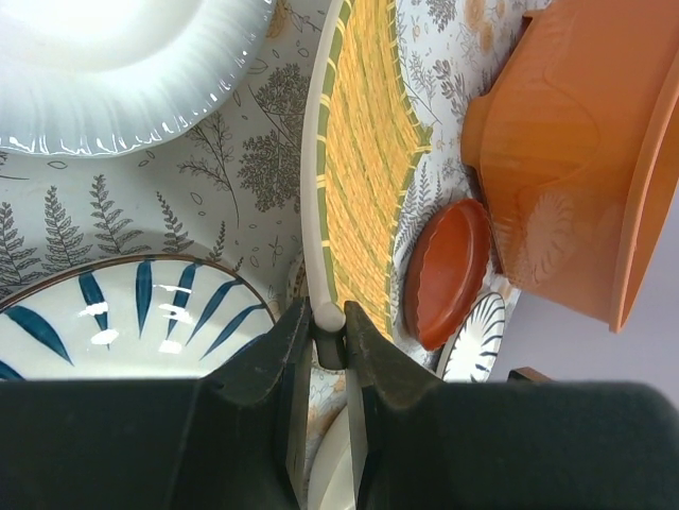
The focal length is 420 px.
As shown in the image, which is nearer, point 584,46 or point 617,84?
point 617,84

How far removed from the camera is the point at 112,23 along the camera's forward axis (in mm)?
160

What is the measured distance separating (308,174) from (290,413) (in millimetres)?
89

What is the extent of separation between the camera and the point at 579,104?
346 mm

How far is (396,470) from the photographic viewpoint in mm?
52

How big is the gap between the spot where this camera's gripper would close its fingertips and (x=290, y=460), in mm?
75

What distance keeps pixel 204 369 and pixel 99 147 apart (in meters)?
0.147

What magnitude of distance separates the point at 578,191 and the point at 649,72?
0.329ft

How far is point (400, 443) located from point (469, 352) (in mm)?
622

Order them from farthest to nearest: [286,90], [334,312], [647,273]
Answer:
[647,273] > [286,90] > [334,312]

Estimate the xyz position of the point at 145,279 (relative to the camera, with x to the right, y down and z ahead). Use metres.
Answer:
(-0.092, 0.010, 0.205)

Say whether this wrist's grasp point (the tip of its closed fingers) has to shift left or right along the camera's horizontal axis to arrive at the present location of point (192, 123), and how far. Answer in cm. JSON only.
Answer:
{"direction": "left", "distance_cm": 5.6}

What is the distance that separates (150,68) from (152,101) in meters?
0.013

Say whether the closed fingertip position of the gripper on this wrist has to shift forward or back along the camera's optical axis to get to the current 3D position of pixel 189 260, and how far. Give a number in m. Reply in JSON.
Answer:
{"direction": "forward", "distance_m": 0.060}

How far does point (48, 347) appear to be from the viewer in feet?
0.595

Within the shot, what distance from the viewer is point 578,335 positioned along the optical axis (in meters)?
0.722

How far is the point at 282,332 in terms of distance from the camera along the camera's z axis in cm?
10.9

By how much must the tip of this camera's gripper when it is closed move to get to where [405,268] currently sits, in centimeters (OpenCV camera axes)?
(7.6, -0.9, 26.6)

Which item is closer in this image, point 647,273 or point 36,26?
point 36,26

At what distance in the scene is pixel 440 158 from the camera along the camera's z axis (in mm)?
410

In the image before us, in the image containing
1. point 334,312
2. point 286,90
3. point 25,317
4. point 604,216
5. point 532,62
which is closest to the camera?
point 334,312

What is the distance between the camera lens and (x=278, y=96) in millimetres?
247

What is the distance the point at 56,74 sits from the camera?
141mm

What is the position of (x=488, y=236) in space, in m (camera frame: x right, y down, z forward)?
(0.191, -0.027, 0.504)

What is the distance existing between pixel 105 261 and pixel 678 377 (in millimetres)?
799

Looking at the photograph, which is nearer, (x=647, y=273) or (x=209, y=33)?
(x=209, y=33)

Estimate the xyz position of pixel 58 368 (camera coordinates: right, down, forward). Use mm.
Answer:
(-124, 50, 187)
